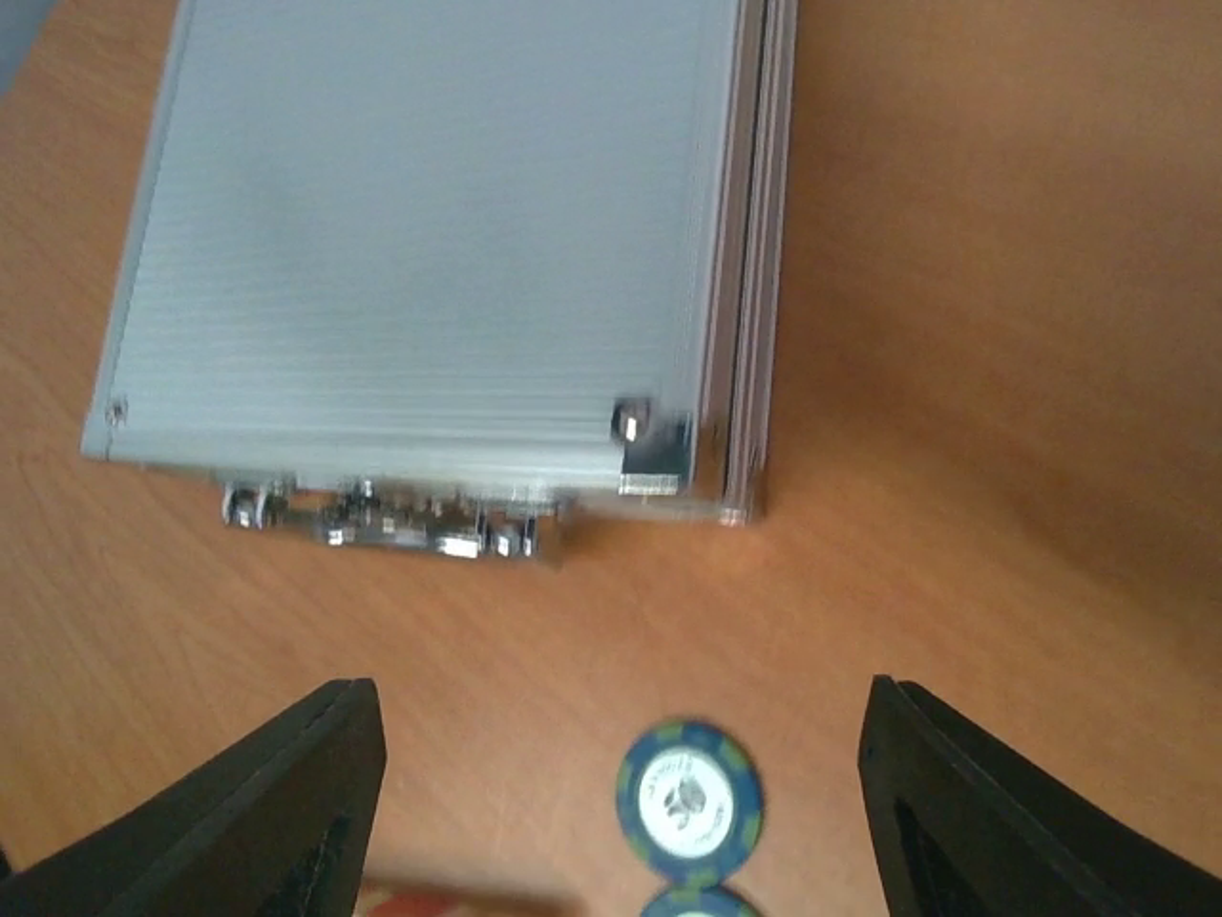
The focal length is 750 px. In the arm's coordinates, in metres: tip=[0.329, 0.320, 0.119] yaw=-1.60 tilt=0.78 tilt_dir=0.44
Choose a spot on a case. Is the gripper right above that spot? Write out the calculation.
Case: pixel (447, 291)
Going straight down, the gripper lands at: (797, 680)
Offset right in the image ≈ -0.067 m
Offset up in the image ≈ 0.091 m
Image right, in the arm's axes = (cos(yaw), sin(yaw)) = (cos(-1.60), sin(-1.60)) = (-0.029, -1.000)
Image up, in the arm's axes = (-sin(yaw), cos(yaw)) = (1.000, -0.029)
Move = offset right * image right + offset up * image up = -0.067 * (-0.029, -1.000) + 0.091 * (1.000, -0.029) = (0.093, 0.064) m
Goal = tip + move = (0.329, 0.320) + (0.093, 0.064) = (0.422, 0.384) m
Distance to move = sqrt(0.093^2 + 0.064^2) = 0.113 m
Lined up (within 0.02 m)? 0.113 >= 0.02, so no
